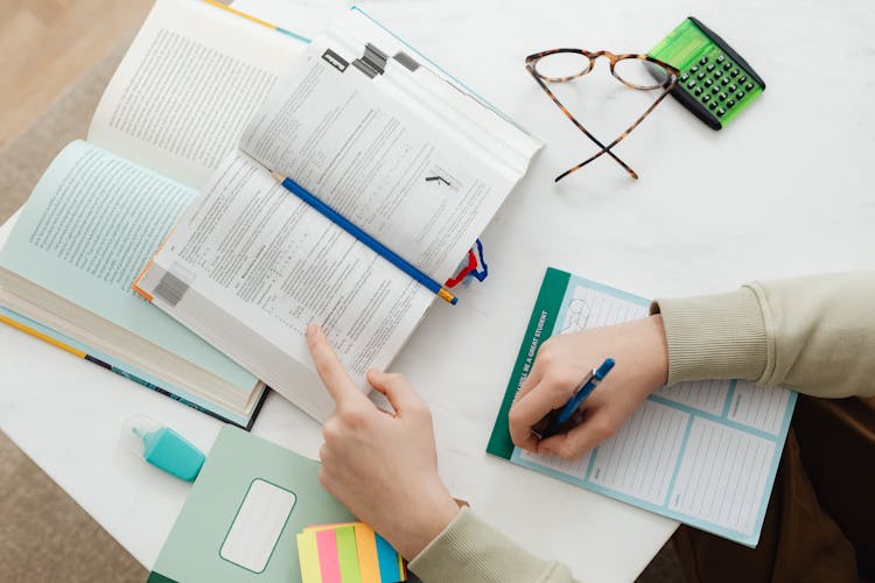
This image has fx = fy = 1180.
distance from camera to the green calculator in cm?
The depth is 105.5 cm.
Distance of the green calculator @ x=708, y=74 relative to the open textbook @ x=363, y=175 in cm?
roughly 32.5 cm
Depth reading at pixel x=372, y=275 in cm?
Around 100.6 cm.
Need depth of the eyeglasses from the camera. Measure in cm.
Looks like 107.2 cm.
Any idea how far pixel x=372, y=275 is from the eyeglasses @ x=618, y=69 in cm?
About 29.8 cm.
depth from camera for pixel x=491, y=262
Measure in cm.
Its depth is about 104.3 cm.
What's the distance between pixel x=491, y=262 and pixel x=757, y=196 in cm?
approx 24.3 cm
